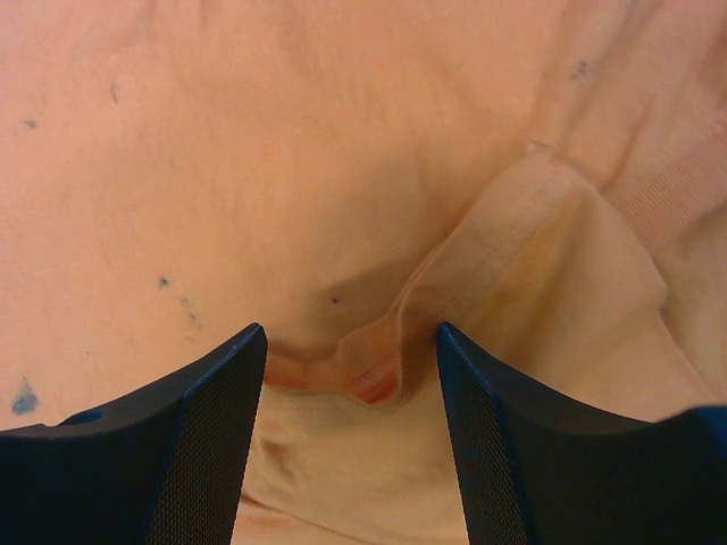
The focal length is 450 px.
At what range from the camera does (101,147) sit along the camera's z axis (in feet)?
0.602

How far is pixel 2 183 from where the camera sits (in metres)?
0.200

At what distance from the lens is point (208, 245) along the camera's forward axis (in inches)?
7.03

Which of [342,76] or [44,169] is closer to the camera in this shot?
[342,76]

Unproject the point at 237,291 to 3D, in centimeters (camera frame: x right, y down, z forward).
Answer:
(-5.2, 0.7, 17.9)

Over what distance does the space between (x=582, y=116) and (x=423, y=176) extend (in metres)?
0.053

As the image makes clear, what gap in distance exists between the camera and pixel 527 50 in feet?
0.455

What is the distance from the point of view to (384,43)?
0.148 metres

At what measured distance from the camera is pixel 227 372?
10.8cm

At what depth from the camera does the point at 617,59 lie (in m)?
0.134

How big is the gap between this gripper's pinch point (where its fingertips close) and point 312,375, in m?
0.035

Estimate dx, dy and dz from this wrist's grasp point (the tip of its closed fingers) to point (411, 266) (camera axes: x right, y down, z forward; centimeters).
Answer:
(2.2, -2.3, 1.0)

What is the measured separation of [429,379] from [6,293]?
0.203 m

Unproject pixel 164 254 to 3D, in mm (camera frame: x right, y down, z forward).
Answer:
(-84, -8, 185)

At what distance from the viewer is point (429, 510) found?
174mm

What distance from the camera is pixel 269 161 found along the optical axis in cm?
16.6

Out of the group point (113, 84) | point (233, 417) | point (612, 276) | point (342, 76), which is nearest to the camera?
point (233, 417)

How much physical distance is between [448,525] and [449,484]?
0.018m

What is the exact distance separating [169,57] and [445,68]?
4.15 inches

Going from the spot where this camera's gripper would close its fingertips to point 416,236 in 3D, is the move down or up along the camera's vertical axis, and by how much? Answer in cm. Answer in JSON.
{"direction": "up", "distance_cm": 3.3}

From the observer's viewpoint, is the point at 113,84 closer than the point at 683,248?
No

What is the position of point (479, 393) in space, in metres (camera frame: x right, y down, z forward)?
(0.023, 0.025, 0.092)

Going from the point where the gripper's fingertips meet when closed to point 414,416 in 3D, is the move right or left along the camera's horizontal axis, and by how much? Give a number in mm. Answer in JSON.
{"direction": "right", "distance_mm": 24}

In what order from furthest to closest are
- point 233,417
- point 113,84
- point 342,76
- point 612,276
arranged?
1. point 113,84
2. point 342,76
3. point 612,276
4. point 233,417

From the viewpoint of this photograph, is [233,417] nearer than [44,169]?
Yes

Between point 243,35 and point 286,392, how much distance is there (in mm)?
134

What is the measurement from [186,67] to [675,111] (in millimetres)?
168
